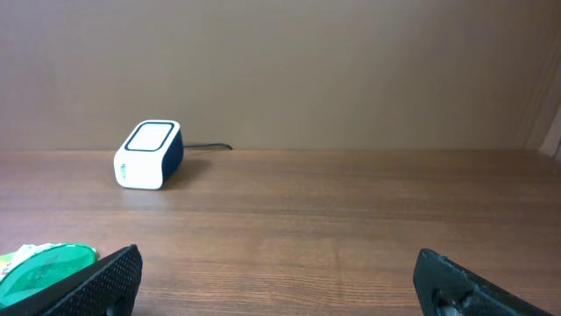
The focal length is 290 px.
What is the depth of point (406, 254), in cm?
34.7
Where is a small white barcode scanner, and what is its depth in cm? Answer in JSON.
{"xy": [149, 156], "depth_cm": 47.9}
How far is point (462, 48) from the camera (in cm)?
53.7
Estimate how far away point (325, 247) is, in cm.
35.9
